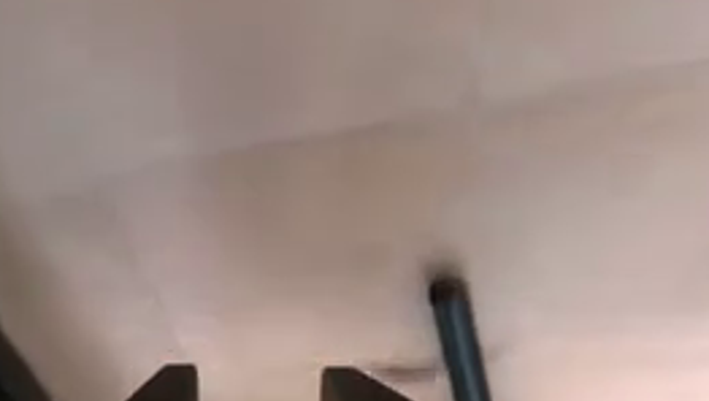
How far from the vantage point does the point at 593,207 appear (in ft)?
0.357

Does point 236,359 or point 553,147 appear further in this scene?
point 236,359

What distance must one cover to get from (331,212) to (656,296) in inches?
1.74

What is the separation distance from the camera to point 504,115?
0.098 meters

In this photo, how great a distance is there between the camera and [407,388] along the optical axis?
0.434ft

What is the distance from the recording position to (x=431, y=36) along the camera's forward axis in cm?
9.1

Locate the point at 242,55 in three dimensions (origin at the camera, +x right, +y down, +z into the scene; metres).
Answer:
(-0.012, -0.015, 0.091)

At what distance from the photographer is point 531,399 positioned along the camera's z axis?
135 millimetres

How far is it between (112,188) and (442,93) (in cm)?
3.9

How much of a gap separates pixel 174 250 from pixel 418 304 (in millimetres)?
33

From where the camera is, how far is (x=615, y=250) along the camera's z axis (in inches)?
4.49

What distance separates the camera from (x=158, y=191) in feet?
0.337

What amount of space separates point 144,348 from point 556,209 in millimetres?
59

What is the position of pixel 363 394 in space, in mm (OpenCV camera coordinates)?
(1, 21, 96)

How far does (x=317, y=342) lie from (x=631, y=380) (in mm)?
45

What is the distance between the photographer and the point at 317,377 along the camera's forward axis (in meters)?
0.129

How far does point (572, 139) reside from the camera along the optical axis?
10.1 centimetres

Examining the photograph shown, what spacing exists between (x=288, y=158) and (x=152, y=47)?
0.067 feet

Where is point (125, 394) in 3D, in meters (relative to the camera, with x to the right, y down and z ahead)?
(-0.035, 0.030, 0.130)

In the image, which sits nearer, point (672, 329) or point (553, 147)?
point (553, 147)
